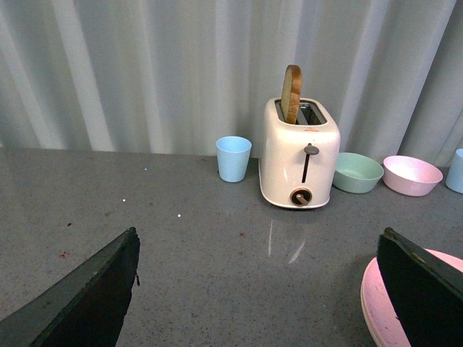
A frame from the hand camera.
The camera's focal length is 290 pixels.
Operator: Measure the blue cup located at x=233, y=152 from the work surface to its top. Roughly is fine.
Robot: As it sits, the blue cup located at x=233, y=152 is 0.08m tall.
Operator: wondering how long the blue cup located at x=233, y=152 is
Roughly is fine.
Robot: The actual length of the blue cup located at x=233, y=152 is close to 0.10m.
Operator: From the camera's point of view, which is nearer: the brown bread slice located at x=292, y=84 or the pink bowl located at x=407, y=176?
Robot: Between the brown bread slice located at x=292, y=84 and the pink bowl located at x=407, y=176, the one closer to the camera is the brown bread slice.
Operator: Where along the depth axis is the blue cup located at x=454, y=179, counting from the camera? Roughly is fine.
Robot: Measured from the camera, the blue cup located at x=454, y=179 is 0.63m away.
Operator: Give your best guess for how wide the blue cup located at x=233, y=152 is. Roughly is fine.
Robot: A gripper closing on the blue cup located at x=233, y=152 needs an opening of about 0.06m.
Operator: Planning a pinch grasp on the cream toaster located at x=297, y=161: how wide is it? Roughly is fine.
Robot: Width-wise, the cream toaster located at x=297, y=161 comes in at 0.13m.
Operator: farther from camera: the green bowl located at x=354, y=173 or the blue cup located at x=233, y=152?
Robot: Given the green bowl located at x=354, y=173 and the blue cup located at x=233, y=152, the farther one from the lens is the green bowl.
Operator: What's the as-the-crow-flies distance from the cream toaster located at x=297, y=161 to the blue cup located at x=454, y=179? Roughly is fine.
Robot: Measured in 3D, the distance from the cream toaster located at x=297, y=161 to the blue cup located at x=454, y=179 is 0.40m.
